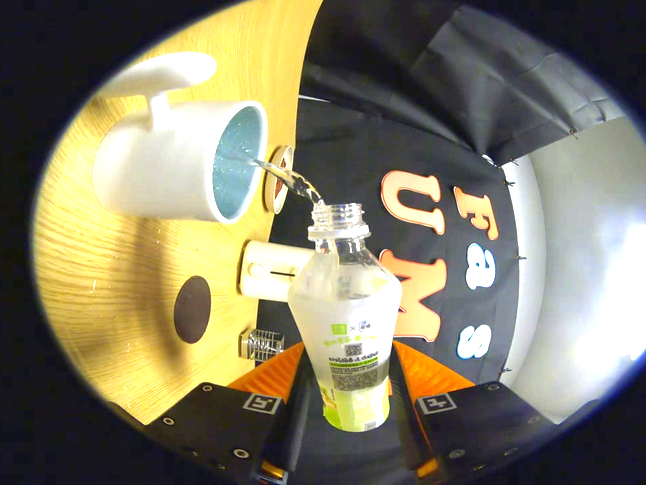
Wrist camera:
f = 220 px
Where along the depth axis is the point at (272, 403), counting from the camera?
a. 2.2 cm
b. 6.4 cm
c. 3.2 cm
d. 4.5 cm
b
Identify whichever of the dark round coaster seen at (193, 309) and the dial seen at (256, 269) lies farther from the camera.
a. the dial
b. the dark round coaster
a
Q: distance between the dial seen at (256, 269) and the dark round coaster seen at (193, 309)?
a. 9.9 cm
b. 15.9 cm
b
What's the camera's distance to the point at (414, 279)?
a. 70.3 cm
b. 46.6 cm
a
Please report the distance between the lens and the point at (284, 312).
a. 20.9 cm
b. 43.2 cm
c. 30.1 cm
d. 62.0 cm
d
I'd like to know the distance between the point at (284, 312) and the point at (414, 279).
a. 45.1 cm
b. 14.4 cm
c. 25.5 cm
a
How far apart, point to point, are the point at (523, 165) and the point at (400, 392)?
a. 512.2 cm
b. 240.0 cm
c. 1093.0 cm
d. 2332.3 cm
b
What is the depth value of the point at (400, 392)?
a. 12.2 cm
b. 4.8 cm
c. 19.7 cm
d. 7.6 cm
d
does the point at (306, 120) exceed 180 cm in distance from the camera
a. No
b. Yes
a
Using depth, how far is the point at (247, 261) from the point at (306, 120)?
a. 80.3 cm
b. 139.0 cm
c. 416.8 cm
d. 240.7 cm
a
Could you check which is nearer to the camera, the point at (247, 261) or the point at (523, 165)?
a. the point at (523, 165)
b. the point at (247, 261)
b
